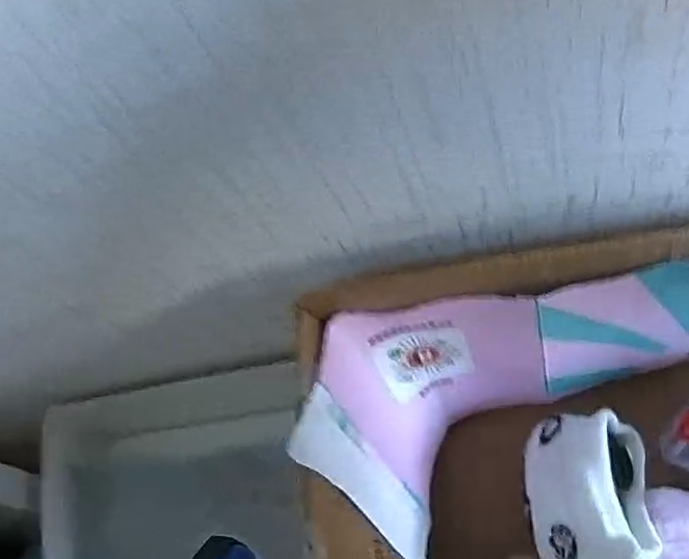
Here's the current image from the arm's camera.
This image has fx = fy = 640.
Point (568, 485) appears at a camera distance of 177 millimeters.
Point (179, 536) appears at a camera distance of 259 millimeters.
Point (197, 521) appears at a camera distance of 260 millimeters.
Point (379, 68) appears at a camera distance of 132 millimeters.
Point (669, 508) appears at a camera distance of 172 millimeters.
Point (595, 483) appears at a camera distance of 169 millimeters.
